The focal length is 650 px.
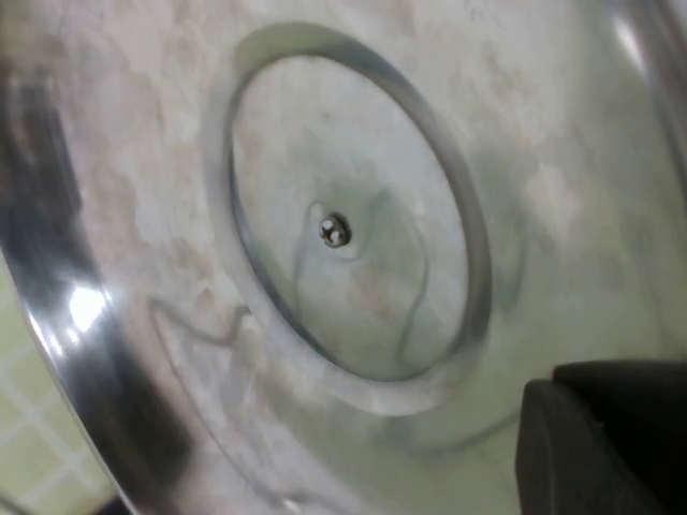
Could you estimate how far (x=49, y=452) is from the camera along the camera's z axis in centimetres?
36.0

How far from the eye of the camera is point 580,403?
100 millimetres

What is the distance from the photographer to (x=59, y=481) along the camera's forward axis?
0.349 m

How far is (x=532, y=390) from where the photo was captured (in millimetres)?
108

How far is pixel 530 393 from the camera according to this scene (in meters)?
0.108

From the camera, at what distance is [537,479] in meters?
0.097

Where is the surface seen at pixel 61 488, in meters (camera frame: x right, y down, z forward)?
(-0.147, 0.118, 0.346)

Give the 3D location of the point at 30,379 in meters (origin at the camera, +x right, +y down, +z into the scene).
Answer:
(-0.185, 0.068, 0.392)

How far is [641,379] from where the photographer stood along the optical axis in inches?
3.80

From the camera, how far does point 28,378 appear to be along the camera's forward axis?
0.393m

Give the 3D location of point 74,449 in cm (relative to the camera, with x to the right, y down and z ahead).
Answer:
(-14.6, 10.1, 36.1)

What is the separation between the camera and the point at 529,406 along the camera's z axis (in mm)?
106
